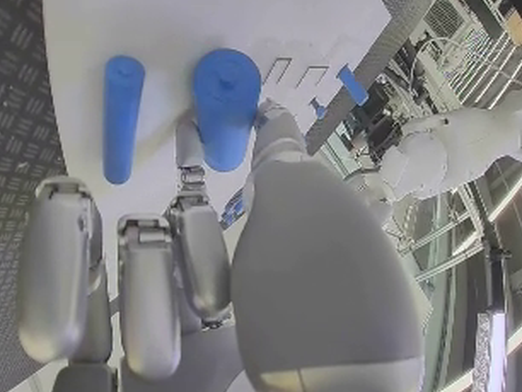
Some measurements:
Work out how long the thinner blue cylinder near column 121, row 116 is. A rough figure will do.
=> 50mm
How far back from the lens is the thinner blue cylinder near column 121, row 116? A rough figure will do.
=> 76mm
